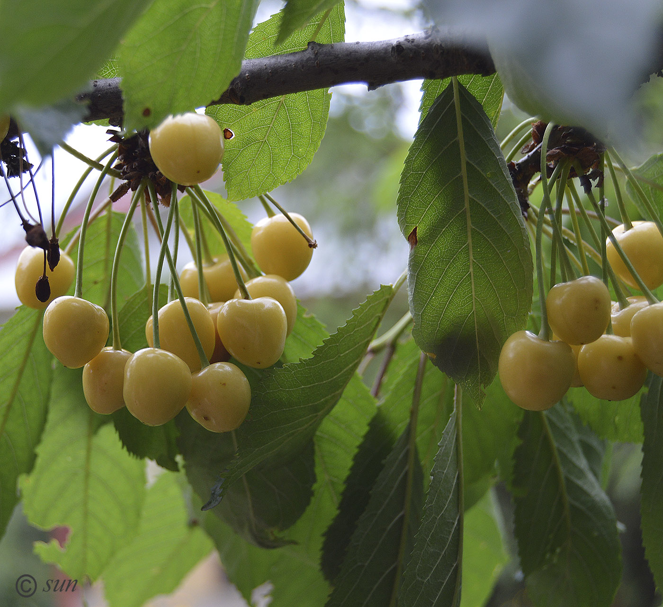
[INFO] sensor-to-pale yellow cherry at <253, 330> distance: 24.0 centimetres
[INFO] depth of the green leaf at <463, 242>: 23.8 centimetres
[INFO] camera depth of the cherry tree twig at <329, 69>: 24.0 centimetres
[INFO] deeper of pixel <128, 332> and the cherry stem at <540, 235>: Pixel <128, 332>
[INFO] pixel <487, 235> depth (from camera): 23.7 centimetres
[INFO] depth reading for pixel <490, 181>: 23.7 centimetres
